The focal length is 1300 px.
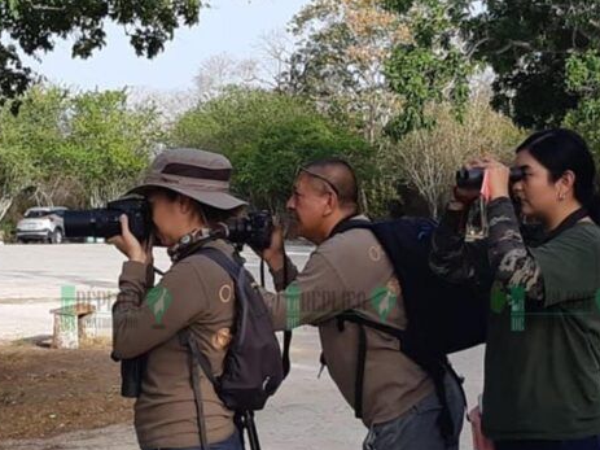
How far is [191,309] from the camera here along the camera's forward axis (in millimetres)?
3633

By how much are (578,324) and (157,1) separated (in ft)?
27.5

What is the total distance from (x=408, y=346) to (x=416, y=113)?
3010 cm

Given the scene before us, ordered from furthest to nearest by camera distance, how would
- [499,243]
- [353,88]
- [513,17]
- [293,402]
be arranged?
[353,88] → [513,17] → [293,402] → [499,243]

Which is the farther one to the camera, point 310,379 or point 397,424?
point 310,379

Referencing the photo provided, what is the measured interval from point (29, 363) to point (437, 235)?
1003cm

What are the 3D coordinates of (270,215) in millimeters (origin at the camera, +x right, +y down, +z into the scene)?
(-94, -28, 4069)

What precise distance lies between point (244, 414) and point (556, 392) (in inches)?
36.4

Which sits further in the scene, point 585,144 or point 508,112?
point 508,112

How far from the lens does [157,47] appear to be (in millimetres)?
12304

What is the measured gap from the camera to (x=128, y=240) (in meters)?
3.77

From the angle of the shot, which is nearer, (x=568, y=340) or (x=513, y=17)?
(x=568, y=340)

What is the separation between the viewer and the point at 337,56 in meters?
57.8

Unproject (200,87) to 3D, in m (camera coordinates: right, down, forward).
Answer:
(-5.31, -7.27, 69.30)

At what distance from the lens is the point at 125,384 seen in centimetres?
376

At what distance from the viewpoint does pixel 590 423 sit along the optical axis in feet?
12.6

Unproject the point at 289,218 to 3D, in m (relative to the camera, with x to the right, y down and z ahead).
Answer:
(-0.04, -0.02, 4.85)

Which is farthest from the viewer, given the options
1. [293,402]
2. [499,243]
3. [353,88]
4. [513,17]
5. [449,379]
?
[353,88]

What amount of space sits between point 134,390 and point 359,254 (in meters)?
0.92

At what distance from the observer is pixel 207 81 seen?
224 feet

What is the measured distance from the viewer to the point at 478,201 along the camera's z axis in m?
3.92

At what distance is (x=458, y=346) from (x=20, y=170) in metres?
54.9

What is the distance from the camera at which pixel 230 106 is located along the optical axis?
57.4 meters
